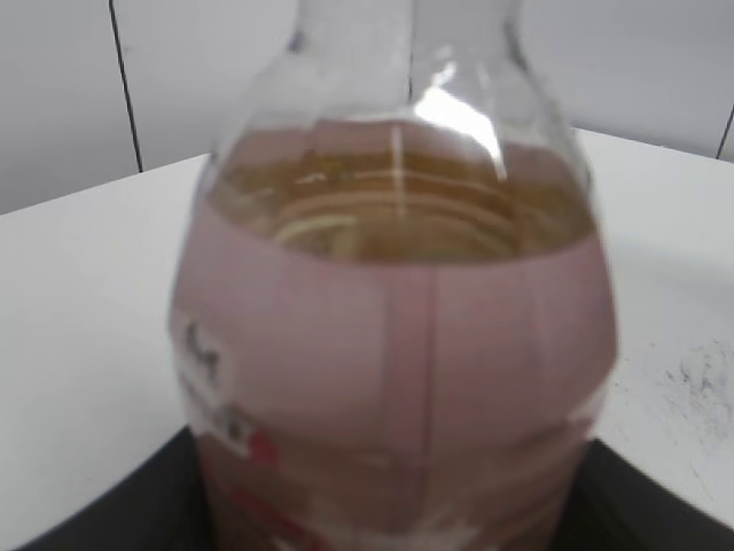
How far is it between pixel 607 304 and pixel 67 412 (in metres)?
0.262

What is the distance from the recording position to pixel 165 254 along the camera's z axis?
1.094ft

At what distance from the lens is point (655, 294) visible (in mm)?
316

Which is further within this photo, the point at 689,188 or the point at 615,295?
the point at 689,188

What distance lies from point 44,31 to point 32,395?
1.058 feet

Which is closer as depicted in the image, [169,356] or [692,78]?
[169,356]

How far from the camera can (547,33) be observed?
0.559 meters

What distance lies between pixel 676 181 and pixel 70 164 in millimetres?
513

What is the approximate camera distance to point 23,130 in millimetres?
445

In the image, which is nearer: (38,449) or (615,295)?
(38,449)

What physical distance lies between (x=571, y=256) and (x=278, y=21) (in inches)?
15.67

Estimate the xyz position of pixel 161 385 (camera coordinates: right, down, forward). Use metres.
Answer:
(-0.090, 0.054, 0.244)

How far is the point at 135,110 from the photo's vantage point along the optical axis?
0.506 meters

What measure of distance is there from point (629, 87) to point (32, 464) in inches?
21.62

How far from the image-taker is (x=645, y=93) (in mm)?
533

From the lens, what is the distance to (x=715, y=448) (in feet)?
0.729

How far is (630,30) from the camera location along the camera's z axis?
517 millimetres

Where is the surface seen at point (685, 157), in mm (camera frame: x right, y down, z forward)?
(303, -98, 547)

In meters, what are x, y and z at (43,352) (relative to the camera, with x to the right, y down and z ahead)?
(-0.145, 0.041, 0.251)

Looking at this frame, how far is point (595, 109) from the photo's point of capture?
0.563 meters

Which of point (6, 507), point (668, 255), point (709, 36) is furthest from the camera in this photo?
point (709, 36)

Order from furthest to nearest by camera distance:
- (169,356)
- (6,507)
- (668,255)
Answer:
(668,255)
(169,356)
(6,507)

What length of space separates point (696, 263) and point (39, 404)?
367mm
